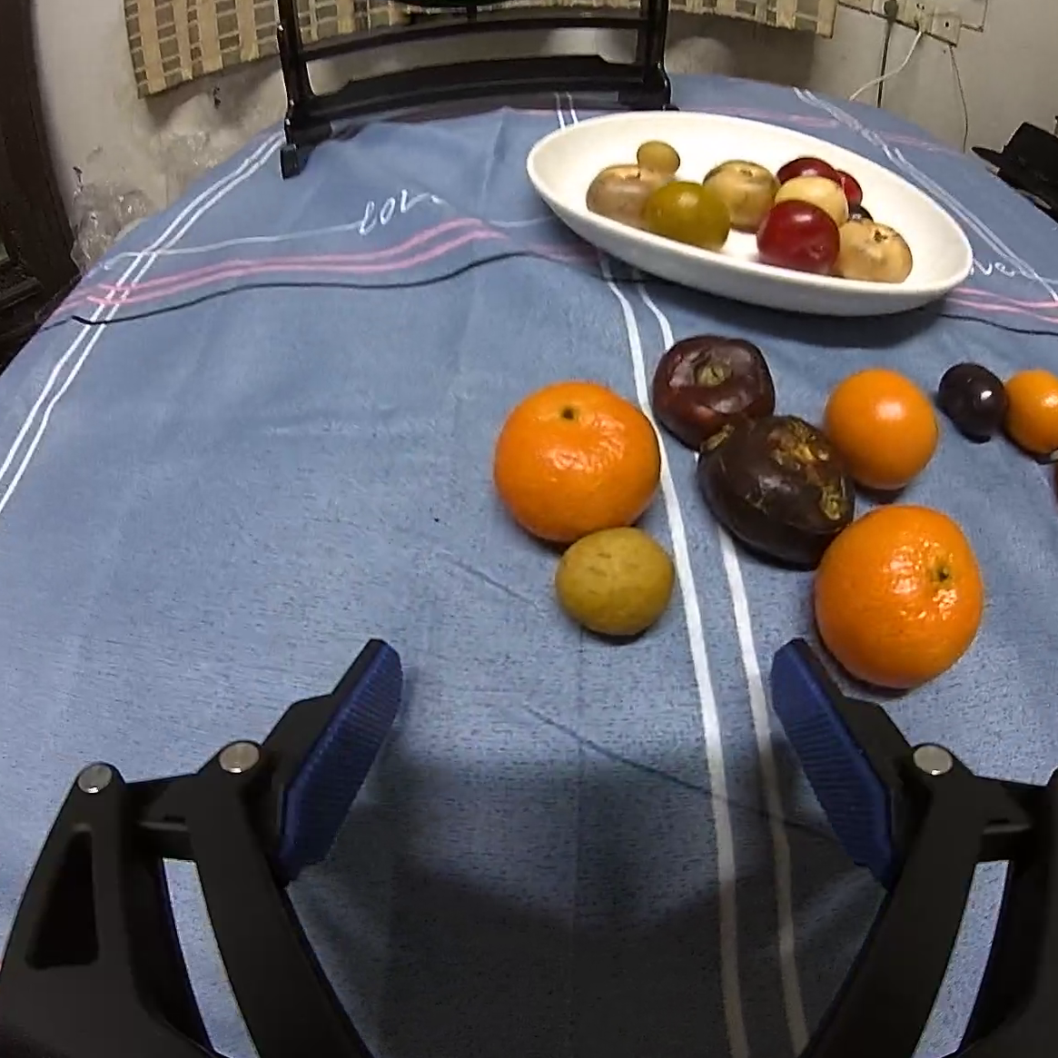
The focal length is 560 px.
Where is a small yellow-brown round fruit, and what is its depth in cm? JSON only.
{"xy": [617, 577], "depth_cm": 12.5}
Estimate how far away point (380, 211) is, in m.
0.28
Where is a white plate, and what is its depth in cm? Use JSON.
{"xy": [566, 159], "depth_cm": 29.0}
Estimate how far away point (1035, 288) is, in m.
0.27
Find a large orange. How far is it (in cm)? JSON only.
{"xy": [576, 458], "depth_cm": 13.6}
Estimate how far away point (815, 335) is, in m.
0.22
